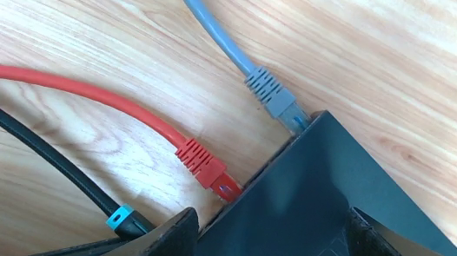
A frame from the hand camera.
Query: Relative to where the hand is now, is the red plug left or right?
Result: Left
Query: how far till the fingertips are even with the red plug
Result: 0.8 in
